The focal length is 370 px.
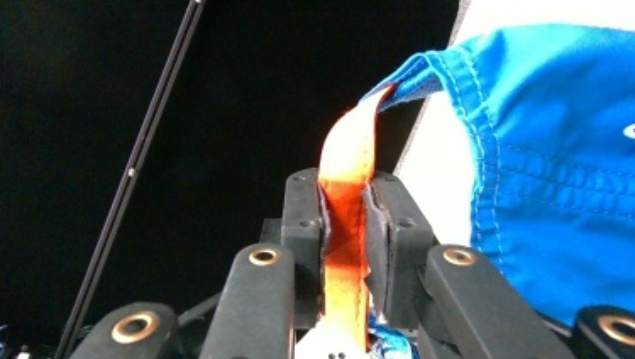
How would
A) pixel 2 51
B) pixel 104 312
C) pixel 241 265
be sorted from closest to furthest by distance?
pixel 241 265 → pixel 2 51 → pixel 104 312

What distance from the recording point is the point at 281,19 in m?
1.07

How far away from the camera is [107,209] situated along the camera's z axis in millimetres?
1003

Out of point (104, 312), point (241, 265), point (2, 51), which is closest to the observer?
point (241, 265)

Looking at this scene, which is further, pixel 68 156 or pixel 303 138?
pixel 303 138

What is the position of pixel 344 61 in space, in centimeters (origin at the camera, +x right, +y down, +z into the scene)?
(8.5, -37.2, 116.2)

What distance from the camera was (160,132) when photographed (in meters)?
1.01

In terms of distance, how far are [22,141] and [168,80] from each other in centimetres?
39.3

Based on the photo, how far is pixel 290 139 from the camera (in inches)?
45.64

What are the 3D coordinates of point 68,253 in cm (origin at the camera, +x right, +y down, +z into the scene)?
(-69.1, 20.4, 99.6)

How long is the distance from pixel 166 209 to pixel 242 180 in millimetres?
238

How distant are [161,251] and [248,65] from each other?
61.2cm

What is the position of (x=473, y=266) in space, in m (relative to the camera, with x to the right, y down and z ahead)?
(0.029, 0.016, 0.070)

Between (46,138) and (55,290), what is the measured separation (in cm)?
42.8

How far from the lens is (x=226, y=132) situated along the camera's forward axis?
108.4 cm

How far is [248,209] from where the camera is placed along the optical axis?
45.78 inches

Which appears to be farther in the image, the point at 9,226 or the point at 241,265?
the point at 9,226

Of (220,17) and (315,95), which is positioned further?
(315,95)

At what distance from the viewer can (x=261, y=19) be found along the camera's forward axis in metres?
1.05

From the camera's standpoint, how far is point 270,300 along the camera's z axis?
0.198ft

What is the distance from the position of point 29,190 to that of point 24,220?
0.09m

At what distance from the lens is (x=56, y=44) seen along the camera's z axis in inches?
35.03

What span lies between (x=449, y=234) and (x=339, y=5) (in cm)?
87.6
